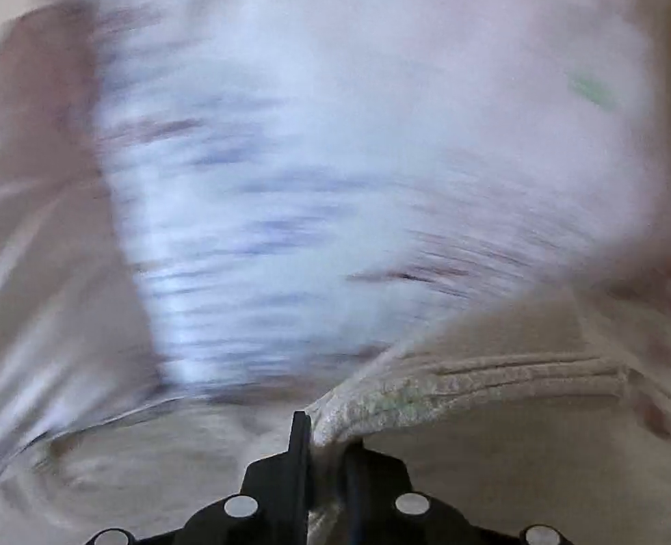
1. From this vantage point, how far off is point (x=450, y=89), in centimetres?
Close to 20.1cm.
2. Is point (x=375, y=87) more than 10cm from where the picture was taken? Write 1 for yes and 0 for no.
1
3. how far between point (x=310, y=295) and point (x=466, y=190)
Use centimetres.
Looks like 10.4cm.
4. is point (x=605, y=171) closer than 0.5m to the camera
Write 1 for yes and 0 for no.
1
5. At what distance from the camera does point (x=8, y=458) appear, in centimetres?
It's 28.3cm away.
